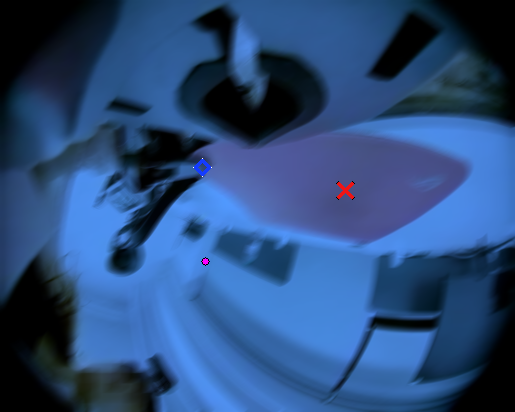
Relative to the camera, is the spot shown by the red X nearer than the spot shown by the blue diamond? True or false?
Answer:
True
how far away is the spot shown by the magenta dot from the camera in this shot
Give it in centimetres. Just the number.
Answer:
147.9
